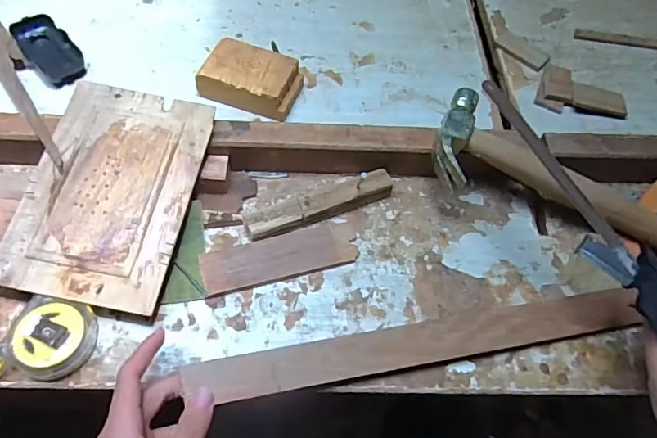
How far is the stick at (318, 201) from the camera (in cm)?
53.5
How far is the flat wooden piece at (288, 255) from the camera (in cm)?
50.6
